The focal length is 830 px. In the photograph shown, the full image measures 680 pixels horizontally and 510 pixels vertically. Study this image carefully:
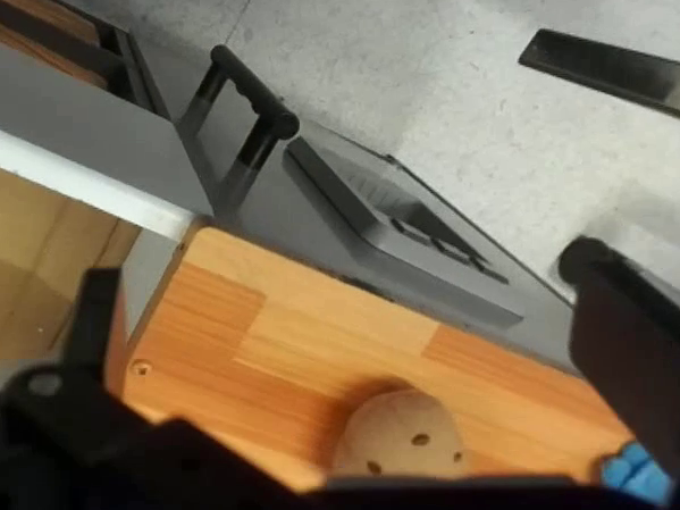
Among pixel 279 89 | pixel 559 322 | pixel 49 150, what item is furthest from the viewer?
pixel 279 89

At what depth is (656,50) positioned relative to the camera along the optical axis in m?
0.988

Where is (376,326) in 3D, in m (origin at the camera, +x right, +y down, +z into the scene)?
(0.013, 0.026, 0.315)

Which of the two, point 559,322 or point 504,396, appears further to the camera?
point 559,322

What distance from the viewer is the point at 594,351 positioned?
0.164 meters

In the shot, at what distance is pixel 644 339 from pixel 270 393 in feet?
0.614

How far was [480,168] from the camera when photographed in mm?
996

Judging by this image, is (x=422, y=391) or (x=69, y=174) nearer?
(x=69, y=174)

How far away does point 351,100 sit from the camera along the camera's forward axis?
3.027ft

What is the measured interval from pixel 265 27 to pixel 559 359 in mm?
603

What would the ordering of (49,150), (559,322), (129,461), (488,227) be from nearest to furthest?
(129,461) → (49,150) → (559,322) → (488,227)

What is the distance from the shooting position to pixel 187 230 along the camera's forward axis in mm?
292

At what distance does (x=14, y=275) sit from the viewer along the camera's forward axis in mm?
361

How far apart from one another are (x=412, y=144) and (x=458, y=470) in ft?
2.172

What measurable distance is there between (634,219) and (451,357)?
80.7 cm

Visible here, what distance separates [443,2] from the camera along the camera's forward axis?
903mm

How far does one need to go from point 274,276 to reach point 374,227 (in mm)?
110

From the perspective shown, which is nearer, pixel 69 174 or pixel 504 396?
pixel 69 174

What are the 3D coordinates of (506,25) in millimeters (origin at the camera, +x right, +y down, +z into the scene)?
(179, -251, 932)

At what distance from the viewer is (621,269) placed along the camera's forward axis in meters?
0.159

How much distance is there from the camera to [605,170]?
103.7 centimetres

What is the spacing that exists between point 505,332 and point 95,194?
176mm

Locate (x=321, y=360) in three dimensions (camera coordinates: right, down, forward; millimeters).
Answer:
(-7, 39, 315)
